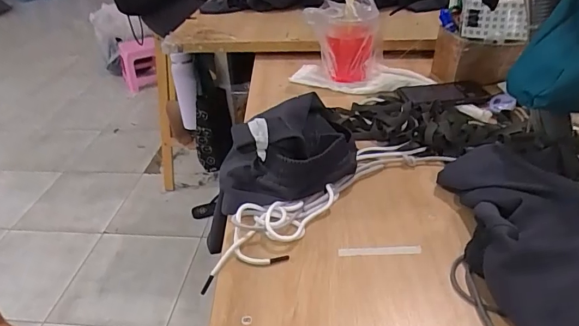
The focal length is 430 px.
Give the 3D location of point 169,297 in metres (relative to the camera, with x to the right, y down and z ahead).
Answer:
(-0.399, 0.447, 1.424)

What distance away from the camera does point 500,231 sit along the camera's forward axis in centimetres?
43.8

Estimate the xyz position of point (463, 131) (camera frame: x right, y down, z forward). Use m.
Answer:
(0.266, -0.049, 0.659)

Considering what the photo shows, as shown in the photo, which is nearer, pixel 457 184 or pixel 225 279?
pixel 225 279

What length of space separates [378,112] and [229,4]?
76.1 centimetres

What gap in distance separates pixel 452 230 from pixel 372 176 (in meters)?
0.146

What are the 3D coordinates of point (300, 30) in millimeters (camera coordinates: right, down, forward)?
(27, -322, 1039)

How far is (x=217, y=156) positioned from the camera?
136.6 cm

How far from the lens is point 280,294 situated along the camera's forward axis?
47.6 centimetres

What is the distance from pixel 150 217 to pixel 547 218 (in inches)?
61.57

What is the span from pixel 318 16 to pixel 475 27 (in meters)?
0.300

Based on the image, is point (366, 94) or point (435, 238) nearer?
point (435, 238)

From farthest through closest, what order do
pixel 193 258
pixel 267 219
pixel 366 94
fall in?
pixel 193 258 > pixel 366 94 > pixel 267 219

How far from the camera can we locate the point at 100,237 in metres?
1.681

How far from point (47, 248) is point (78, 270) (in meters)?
0.199

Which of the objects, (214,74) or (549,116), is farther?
(214,74)

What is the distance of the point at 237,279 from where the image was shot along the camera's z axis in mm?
499

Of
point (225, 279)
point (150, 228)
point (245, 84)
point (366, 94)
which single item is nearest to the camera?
point (225, 279)

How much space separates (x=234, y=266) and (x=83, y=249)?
1.385 m

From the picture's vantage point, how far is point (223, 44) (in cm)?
105.7

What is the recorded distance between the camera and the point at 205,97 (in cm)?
137.4

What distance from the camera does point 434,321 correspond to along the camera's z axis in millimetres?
437

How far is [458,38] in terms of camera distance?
2.703 feet
